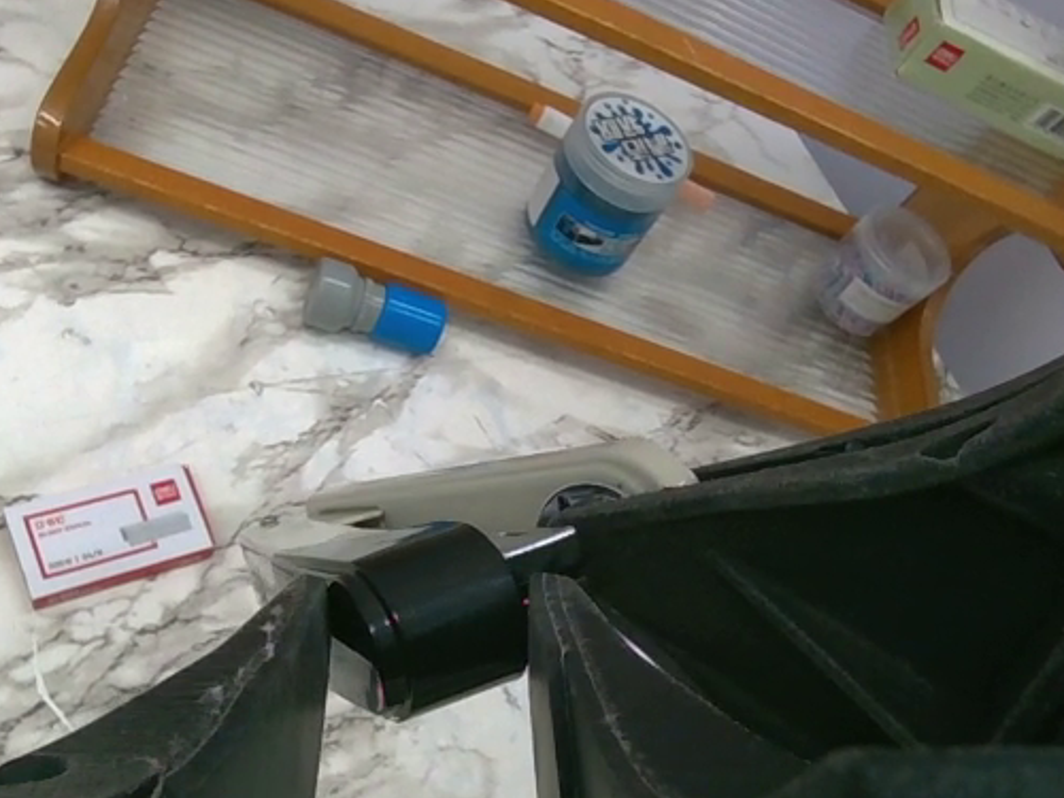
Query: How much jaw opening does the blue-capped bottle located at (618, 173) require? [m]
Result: 0.059 meters.
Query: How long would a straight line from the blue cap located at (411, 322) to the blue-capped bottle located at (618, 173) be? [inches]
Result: 4.9 inches.
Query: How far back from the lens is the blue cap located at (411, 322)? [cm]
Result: 43.8 centimeters.
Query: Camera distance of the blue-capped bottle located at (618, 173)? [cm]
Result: 44.9 centimeters.
